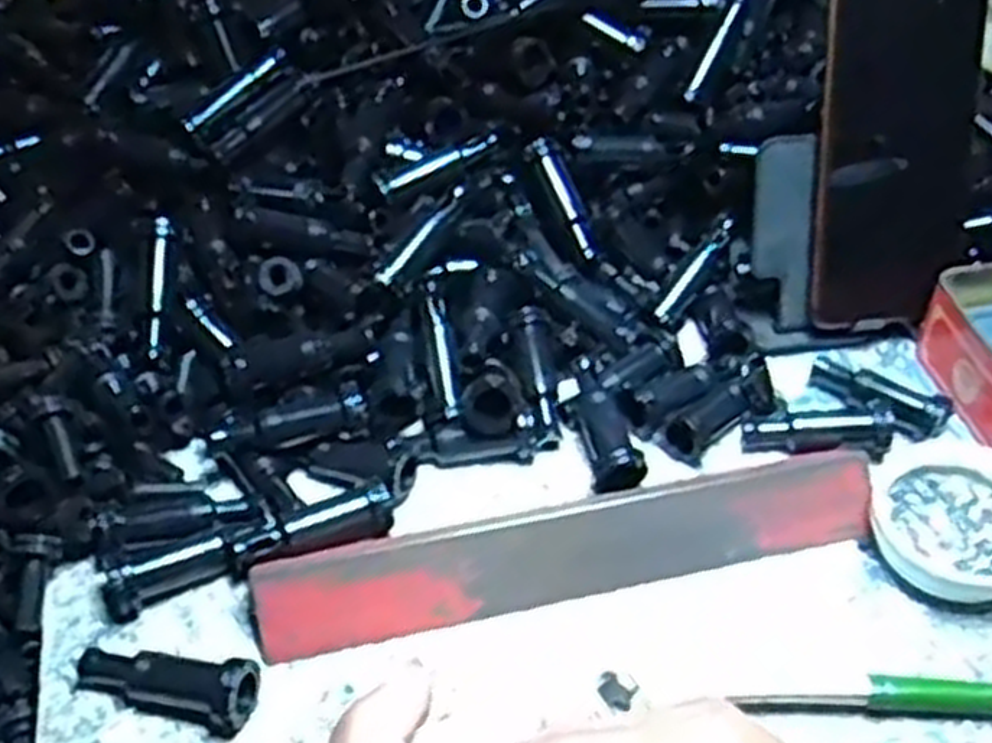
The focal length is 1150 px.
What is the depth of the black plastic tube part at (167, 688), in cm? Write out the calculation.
Opposite edges: (77, 686), (257, 700)
True size ≈ 6.7 cm
Apparent size = √((257 - 77)² + (700 - 686)²) = 181 px
Depth = focal length · true size / apparent size = 1150 · 6.7 / 181 = 42.6 cm
